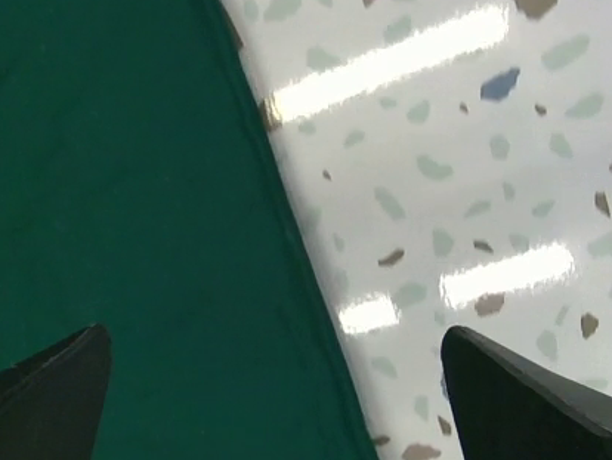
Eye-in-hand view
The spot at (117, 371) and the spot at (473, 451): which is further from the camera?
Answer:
the spot at (117, 371)
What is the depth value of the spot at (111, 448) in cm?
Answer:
34.2 centimetres
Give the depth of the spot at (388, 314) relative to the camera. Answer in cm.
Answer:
30.6 centimetres
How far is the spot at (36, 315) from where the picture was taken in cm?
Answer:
33.6 centimetres
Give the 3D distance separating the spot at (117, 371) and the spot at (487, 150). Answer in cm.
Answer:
23.7 centimetres
